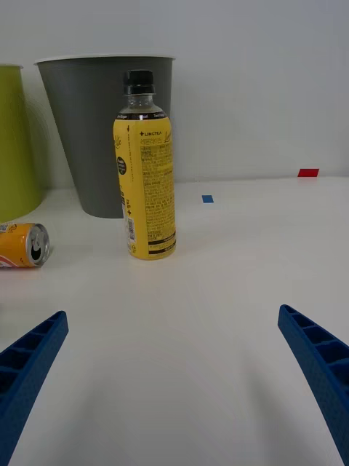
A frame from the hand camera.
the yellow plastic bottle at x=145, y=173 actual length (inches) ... 8.1
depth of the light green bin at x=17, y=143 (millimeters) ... 457
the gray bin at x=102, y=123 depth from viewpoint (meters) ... 0.388
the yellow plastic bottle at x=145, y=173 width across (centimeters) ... 6.0
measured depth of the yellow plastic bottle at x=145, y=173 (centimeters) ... 30.2
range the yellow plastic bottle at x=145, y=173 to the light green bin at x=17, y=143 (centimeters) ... 28.5
